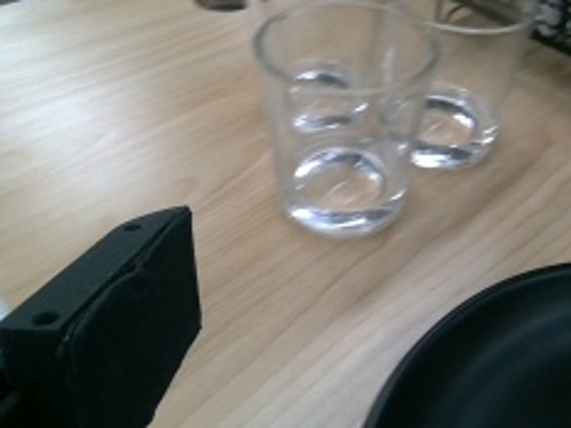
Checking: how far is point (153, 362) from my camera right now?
It's roughly 0.08 m from the lens.
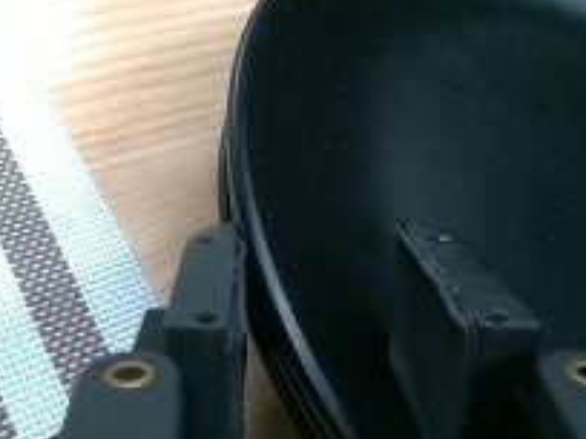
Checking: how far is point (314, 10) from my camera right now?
It's roughly 0.16 m from the lens.
